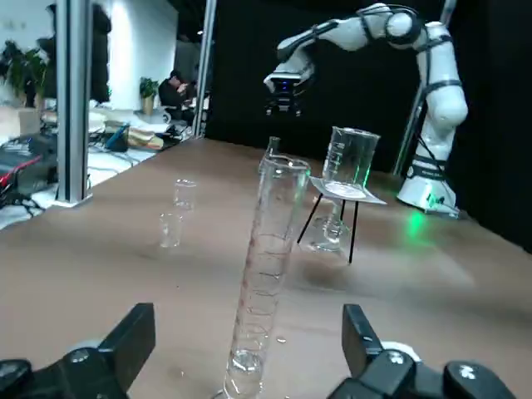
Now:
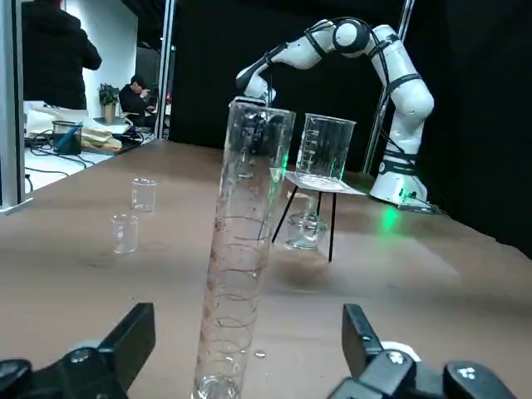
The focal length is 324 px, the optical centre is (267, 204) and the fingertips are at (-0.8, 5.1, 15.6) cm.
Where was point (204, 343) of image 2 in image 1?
[239, 325]
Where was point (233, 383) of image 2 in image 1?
[258, 357]
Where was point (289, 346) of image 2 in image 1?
[307, 335]
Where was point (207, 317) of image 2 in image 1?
[241, 306]
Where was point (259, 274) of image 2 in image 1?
[281, 277]
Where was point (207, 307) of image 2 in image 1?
[242, 299]
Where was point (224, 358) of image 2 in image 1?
[252, 338]
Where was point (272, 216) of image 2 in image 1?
[295, 228]
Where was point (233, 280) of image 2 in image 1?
[261, 281]
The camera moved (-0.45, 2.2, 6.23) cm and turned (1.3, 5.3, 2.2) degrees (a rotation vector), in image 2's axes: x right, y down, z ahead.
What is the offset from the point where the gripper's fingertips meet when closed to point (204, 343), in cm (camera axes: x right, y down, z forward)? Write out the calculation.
In image 1: (239, 325)
Lens distortion: small
With the camera's turn undone = (239, 325) rotated by (-1.3, -5.3, -2.2) degrees = (213, 337)
Parallax in x = 213 - 204 = 9 px, too small to triangulate
Estimated depth: about 18.7 cm
Right of the camera = (x - centre x) * depth / focal length = (204 - 267) * 18.7 / 324 = -3.6 cm
Down from the camera = (y - centre y) * depth / focal length = (343 - 204) * 18.7 / 324 = 8.0 cm
From the fingertips = (right, down, depth) - fingertips = (-3.6, 8.0, 18.7) - (-0.8, 5.1, 15.6) = (-2.8, 2.9, 3.1) cm
Between the fingers? no
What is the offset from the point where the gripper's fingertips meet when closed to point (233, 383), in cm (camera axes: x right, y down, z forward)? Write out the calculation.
In image 1: (258, 357)
Lens distortion: small
With the camera's turn undone = (258, 357) rotated by (-1.3, -5.3, -2.2) degrees = (234, 368)
Parallax in y = 368 - 383 = -15 px
Pixels from centre = 368 - 204 = 164 px
Depth = (focal length * move down - pixels from centre * move ahead) / parallax = (324 * 2.2 - 164 * 6.23) / (-15) = (712.8 - 1021.72) / (-15) = -308.92 / (-15) = 20.6 cm
Right of the camera: about -2.2 cm
Down from the camera: about 11.6 cm
From the fingertips = (right, down, depth) - fingertips = (-2.2, 11.6, 20.6) - (-0.8, 5.1, 15.6) = (-1.4, 6.5, 5.0) cm
Between the fingers? no
